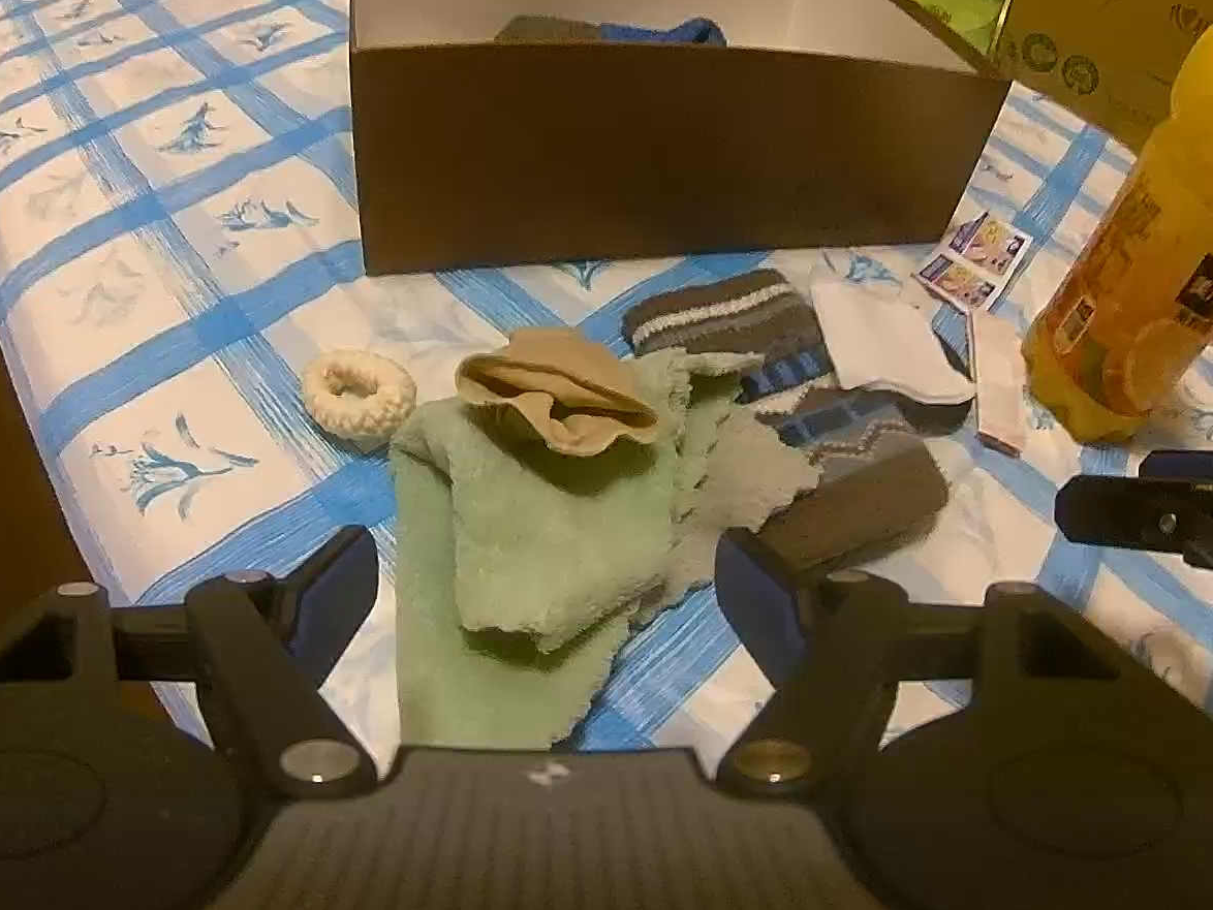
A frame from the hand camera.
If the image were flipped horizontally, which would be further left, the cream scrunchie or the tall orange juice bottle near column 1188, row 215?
the tall orange juice bottle
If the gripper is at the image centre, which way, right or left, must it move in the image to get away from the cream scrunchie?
right
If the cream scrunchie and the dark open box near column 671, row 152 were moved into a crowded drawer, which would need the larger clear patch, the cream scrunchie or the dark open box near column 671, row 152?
the dark open box
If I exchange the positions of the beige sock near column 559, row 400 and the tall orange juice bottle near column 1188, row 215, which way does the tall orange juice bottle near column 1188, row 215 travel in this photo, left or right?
left
